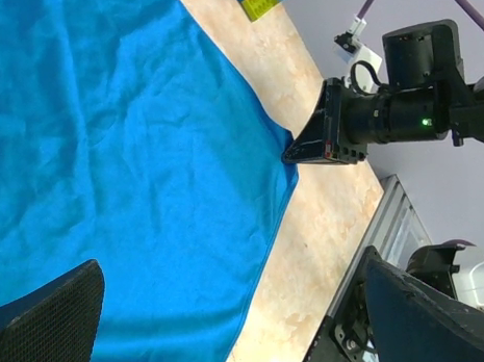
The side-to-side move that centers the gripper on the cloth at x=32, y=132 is 16.6 cm left.
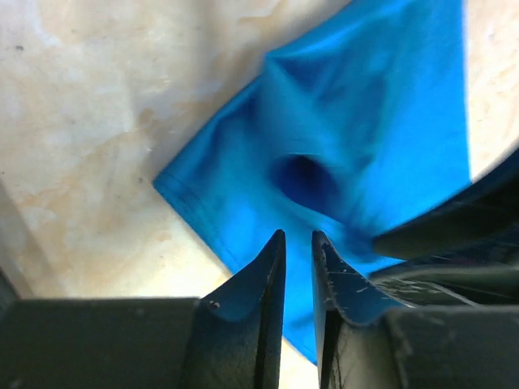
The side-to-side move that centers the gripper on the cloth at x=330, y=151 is 1.8 cm right.
